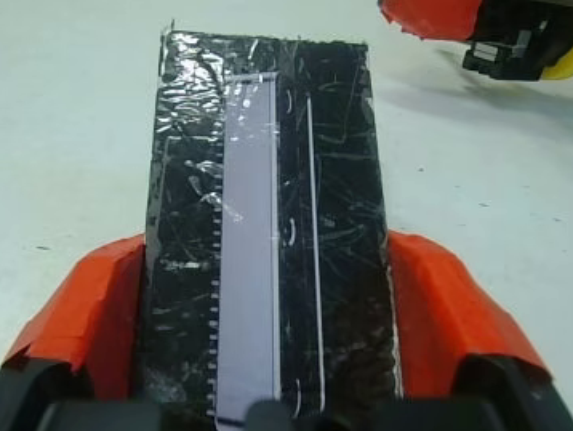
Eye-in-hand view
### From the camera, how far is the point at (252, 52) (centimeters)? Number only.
14.6

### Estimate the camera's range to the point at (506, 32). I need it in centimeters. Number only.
27.1

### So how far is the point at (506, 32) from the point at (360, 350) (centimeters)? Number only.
22.9

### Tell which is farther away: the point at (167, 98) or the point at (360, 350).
point at (167, 98)

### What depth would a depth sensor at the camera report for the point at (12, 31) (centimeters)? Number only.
22.4

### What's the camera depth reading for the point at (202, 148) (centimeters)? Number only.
12.8

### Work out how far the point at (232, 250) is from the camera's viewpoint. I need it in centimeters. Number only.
11.4

